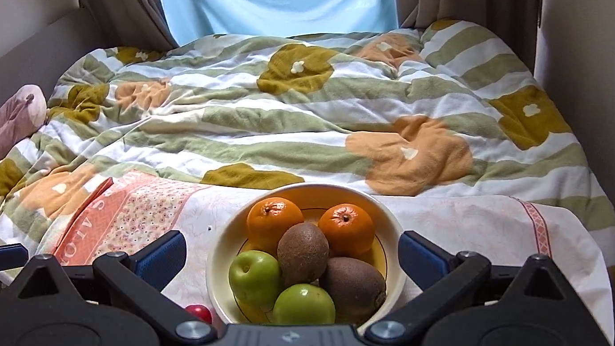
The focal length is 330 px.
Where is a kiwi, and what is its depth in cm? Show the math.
Pixel: (302, 250)
Edges: (278, 260), (328, 247)
Size in pixels = √((328 − 278)² + (260 − 247)²) = 52 px
True size ≈ 4.9 cm
Depth = focal length × true size ÷ size in pixels = 330 × 4.9 ÷ 52 = 31.1 cm
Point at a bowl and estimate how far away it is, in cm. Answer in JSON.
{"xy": [312, 197], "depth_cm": 39.3}
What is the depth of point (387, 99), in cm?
81.6
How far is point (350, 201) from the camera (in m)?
0.373
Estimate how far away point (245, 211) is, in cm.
38.0
